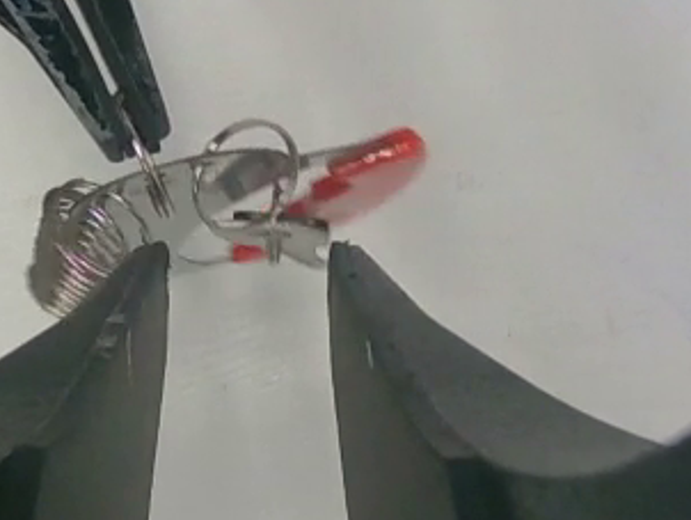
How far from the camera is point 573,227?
39.8cm

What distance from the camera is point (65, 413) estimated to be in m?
0.080

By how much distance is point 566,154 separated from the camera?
40.4 cm

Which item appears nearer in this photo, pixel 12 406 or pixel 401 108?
pixel 12 406

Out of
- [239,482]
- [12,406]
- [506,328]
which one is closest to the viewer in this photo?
[12,406]

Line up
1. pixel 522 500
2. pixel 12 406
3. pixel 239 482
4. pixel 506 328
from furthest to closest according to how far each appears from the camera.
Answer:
pixel 506 328 > pixel 239 482 > pixel 12 406 > pixel 522 500

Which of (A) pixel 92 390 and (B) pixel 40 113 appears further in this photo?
(B) pixel 40 113

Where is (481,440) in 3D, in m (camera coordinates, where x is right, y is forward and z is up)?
(0.011, 0.076, -0.014)

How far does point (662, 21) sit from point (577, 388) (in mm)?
174

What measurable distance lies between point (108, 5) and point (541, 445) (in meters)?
0.099

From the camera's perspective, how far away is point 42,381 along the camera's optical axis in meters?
0.088

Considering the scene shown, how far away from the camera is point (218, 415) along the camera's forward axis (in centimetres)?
36.7

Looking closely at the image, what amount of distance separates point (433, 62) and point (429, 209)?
0.224ft

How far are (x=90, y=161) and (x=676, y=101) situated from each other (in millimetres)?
264

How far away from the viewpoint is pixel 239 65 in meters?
0.394

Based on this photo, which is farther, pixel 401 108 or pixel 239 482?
pixel 401 108

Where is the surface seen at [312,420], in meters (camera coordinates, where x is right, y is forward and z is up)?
(-0.014, 0.371, -0.064)

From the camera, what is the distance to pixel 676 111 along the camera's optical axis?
0.413 metres

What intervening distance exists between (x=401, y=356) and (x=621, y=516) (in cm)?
5.5

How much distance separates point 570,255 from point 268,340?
0.134 m

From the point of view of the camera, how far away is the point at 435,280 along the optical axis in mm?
387

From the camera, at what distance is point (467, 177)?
397mm

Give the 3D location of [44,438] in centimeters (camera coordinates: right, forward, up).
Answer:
(-2.5, 7.3, -1.5)
